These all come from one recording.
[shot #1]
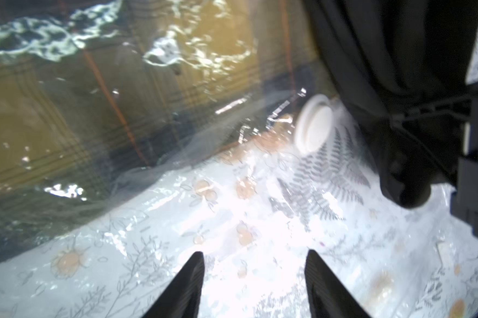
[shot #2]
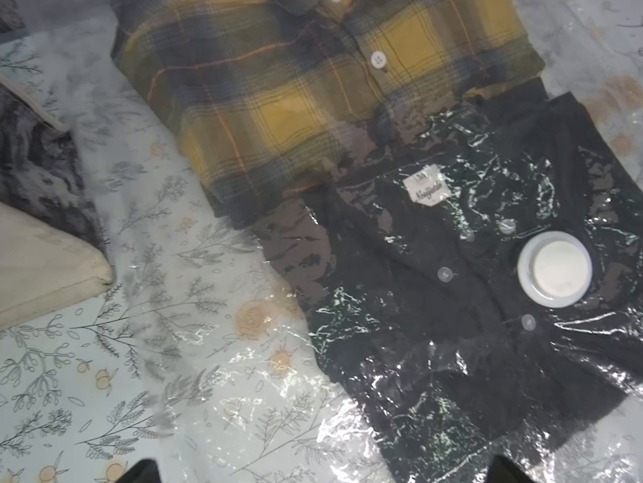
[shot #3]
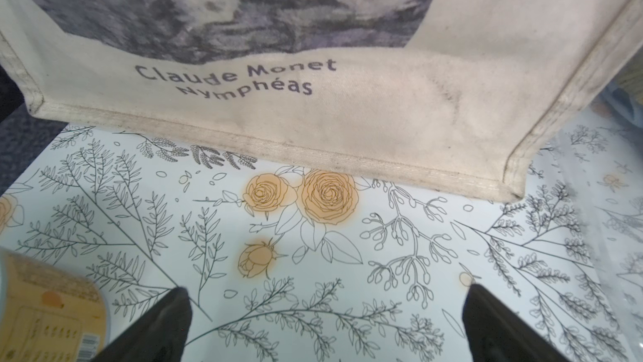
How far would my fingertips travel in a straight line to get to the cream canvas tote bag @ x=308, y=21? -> 9.4 cm
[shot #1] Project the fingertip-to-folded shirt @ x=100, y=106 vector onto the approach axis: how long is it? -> 4.3 cm
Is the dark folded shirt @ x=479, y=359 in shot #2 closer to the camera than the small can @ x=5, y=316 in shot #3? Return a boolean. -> false
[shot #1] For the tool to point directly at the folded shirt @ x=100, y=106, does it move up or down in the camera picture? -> up
